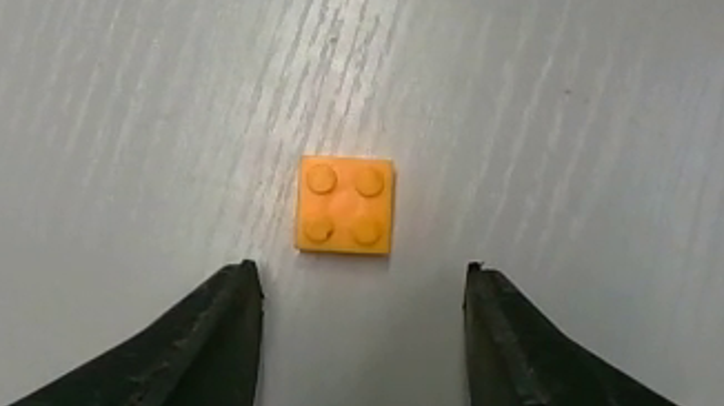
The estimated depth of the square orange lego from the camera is fifteen centimetres.
